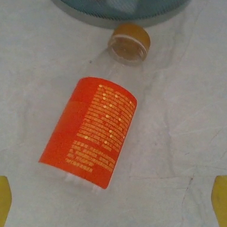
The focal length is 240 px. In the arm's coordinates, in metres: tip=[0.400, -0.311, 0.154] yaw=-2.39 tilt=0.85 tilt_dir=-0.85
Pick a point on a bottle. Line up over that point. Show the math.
Bottle: at (92, 131)
Where the gripper would land: (106, 193)
Offset right in the picture ~ -0.012 m
Offset up in the picture ~ 0.040 m
Picture right, in the arm's axes = (cos(yaw), sin(yaw)) = (cos(-2.39), sin(-2.39)) = (-0.731, -0.683)
Picture up, in the arm's axes = (-sin(yaw), cos(yaw)) = (0.683, -0.731)
Move = offset right * picture right + offset up * picture up = -0.012 * (-0.731, -0.683) + 0.040 * (0.683, -0.731) = (0.036, -0.021) m
New position = tip + move = (0.400, -0.311) + (0.036, -0.021) = (0.436, -0.332) m
Length of the move = sqrt(0.036**2 + (-0.021)**2) = 0.042 m
Already lined up (within 0.02 m)? 0.042 >= 0.02, so no
